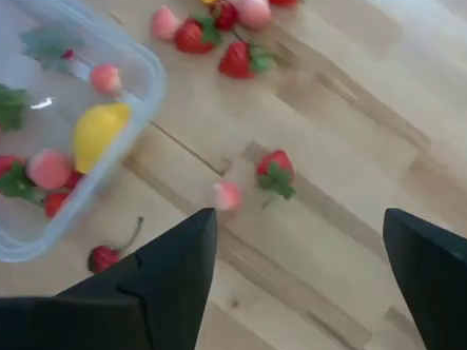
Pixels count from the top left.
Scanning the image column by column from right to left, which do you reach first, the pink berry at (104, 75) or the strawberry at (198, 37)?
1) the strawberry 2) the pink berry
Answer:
1) the strawberry
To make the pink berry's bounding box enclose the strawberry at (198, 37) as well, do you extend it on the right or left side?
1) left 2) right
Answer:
2) right
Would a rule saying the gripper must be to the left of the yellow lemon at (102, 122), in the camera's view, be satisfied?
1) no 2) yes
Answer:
1) no
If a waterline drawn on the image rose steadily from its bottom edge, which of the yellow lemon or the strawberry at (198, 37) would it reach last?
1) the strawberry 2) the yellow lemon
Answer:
1) the strawberry
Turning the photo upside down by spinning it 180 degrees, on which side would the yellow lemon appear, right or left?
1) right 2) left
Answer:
1) right
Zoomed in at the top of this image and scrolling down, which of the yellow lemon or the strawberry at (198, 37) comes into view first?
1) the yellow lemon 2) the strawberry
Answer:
2) the strawberry
